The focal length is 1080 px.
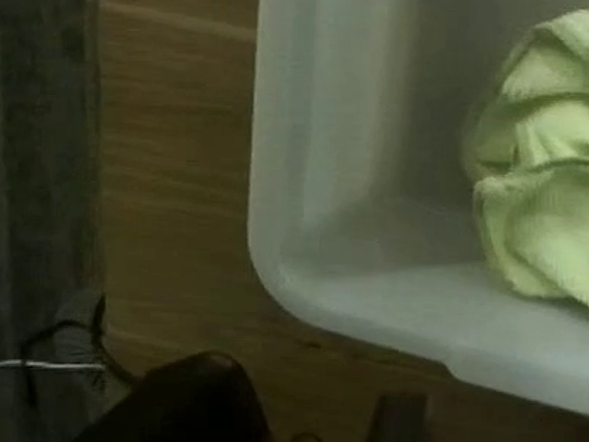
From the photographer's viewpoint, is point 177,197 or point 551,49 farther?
point 177,197

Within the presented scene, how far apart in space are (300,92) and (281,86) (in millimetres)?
12

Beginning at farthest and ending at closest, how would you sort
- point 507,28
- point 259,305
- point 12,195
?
point 12,195 > point 259,305 > point 507,28

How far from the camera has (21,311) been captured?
2042mm

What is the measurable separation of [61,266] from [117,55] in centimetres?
111.8

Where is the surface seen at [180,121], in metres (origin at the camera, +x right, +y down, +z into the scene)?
(-0.085, -0.077, 0.893)

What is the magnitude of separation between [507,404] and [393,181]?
1.238 ft

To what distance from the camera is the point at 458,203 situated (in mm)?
519

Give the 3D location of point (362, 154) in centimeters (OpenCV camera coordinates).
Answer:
(3.2, -3.1, 50.9)

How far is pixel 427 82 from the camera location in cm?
50.5

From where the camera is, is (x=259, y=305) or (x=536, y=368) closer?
(x=536, y=368)

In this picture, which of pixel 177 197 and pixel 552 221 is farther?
pixel 177 197

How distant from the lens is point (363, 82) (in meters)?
0.49

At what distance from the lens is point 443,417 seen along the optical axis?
2.850 ft

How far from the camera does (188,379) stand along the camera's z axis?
928 millimetres

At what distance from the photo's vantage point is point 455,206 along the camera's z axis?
0.52 meters

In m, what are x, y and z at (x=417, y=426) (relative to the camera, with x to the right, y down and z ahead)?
(0.016, 0.027, 0.143)

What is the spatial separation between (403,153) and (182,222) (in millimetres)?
429

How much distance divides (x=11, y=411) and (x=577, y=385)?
6.023ft

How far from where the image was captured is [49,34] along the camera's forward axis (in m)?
1.82

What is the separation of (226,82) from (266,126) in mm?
425

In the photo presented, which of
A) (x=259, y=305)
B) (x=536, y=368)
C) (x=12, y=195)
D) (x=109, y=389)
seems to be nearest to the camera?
(x=536, y=368)

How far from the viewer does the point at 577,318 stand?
451mm
